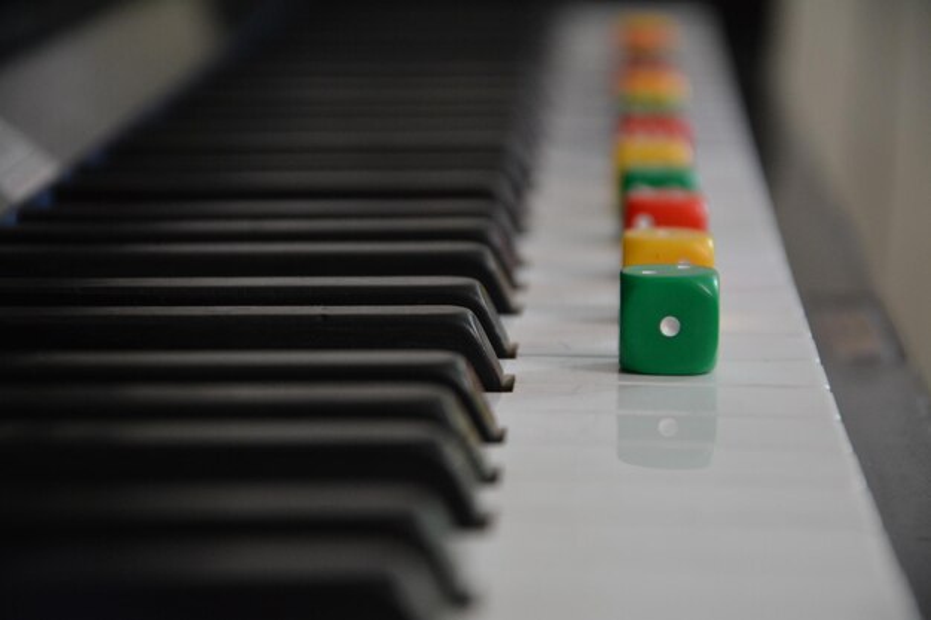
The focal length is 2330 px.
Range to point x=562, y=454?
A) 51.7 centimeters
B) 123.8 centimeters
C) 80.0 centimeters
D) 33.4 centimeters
D)

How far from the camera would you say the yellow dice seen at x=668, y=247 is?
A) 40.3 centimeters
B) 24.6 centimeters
A)

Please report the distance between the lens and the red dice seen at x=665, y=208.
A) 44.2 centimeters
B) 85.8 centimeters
A)

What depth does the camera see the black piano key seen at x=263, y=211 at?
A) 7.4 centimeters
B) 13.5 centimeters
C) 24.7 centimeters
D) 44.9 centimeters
D)

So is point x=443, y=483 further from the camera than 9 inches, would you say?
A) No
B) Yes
B)

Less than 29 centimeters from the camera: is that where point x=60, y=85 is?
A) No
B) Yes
A)

